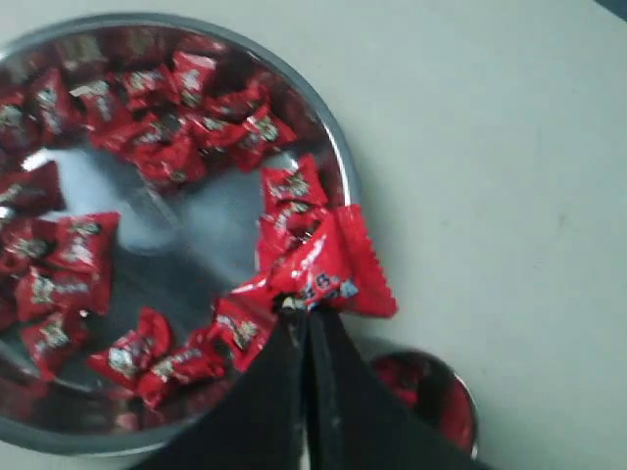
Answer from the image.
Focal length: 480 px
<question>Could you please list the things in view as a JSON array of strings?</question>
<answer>["red wrapped pieces", "large metal dish", "small metal container", "dark gripper", "pale surface"]</answer>
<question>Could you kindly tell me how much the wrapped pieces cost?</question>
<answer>I'm sorry, but the price can't be told from the photo.</answer>
<question>How far from the camera would you say the small steel cup at <460, 410> is? Use a full sentence.</question>
<answer>The depth of the small steel cup at <460, 410> is 0.210m.</answer>
<question>Estimate depth: the surface at <166, 303>. Use a full sentence.</question>
<answer>In camera coordinates, the surface at <166, 303> has a depth of 0.266m.</answer>
<question>Give the 3D distance separating the steel bowl at <338, 147> and the surface at <166, 303>. Use a full sentence.</question>
<answer>The distance of the steel bowl at <338, 147> from the surface at <166, 303> is about 0.128m.</answer>
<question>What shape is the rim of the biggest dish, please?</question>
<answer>Round</answer>
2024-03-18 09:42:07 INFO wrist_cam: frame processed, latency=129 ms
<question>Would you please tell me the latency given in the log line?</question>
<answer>129 ms</answer>
<question>How far are the surface at <89, 148> and the small steel cup at <460, 410> from each other? Use a full sentence.</question>
<answer>In the real scene, the surface at <89, 148> and the small steel cup at <460, 410> are separated by 0.239m, point to point.</answer>
